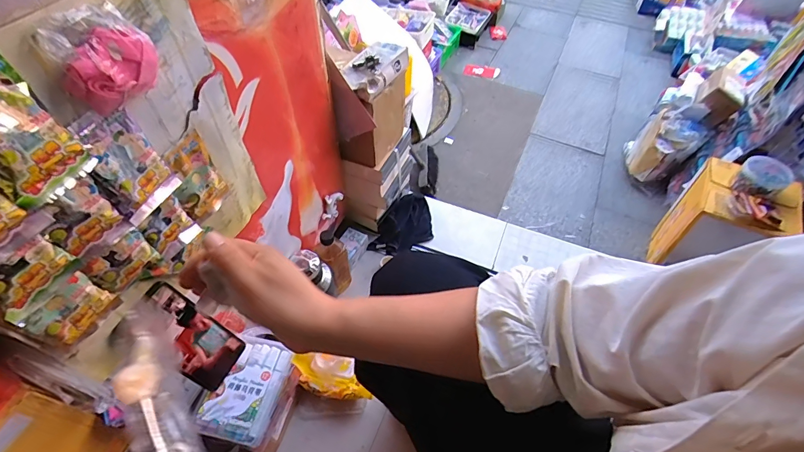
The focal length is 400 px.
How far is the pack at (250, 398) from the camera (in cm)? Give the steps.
Endpoints: (263, 338), (221, 440)
Physical size ≈ 15.8 cm
Size in the image = sqrt((263 - 221)^2 + (440 - 338)^2) = 110 px
Distance from the camera = focal length * physical size / size in the image = 400 * 15.8 / 110 = 57.5 cm
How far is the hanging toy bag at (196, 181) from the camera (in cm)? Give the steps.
Endpoints: (175, 144), (215, 212)
Physical size ≈ 9.9 cm
Size in the image = sqrt((215 - 175)^2 + (212 - 144)^2) = 79 px
Distance from the camera = focal length * physical size / size in the image = 400 * 9.9 / 79 = 50.1 cm
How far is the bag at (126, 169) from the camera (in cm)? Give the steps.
Endpoints: (86, 113), (150, 198)
Physical size ≈ 10.7 cm
Size in the image = sqrt((150 - 86)^2 + (198 - 113)^2) = 106 px
Distance from the camera = focal length * physical size / size in the image = 400 * 10.7 / 106 = 40.4 cm
